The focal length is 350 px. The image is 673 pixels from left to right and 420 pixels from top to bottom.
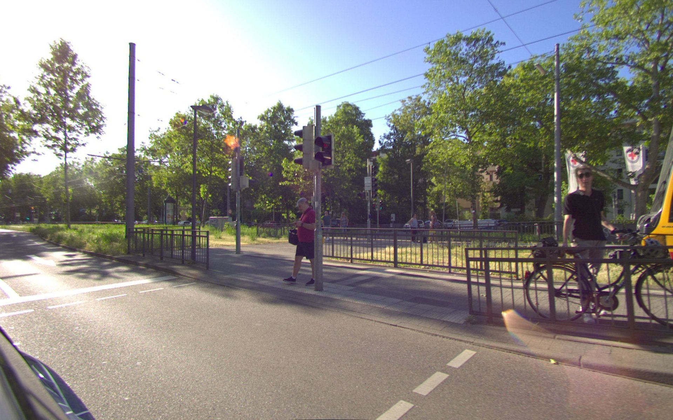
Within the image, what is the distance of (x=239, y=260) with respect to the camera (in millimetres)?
11974

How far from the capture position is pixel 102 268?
11.8 metres

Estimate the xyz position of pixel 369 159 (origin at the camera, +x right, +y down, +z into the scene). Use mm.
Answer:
(5575, -6975, 50384)

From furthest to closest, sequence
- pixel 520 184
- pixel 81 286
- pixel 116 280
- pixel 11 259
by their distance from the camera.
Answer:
pixel 520 184 → pixel 11 259 → pixel 116 280 → pixel 81 286

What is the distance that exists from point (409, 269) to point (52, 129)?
91.4ft

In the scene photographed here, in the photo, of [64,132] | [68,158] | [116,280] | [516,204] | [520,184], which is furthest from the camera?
[516,204]

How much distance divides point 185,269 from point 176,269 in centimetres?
27

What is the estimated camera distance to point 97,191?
75262 mm

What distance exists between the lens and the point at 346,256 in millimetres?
10583

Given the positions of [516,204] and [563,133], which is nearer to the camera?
[563,133]

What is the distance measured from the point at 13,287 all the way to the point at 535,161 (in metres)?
50.6

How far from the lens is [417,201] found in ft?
182

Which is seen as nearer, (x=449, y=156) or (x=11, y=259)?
(x=11, y=259)

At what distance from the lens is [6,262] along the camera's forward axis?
14704 mm

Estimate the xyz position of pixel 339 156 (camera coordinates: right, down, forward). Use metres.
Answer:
(0.82, -5.02, 34.36)

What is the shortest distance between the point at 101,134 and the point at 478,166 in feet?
92.9

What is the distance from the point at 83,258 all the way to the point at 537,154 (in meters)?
47.7

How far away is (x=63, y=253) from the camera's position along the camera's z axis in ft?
56.9

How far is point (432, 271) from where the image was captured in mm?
8499

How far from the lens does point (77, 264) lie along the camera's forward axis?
12998mm

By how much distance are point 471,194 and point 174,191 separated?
139 feet

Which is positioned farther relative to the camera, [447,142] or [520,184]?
[520,184]

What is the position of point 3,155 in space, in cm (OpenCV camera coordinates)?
(-3611, -566, 3851)
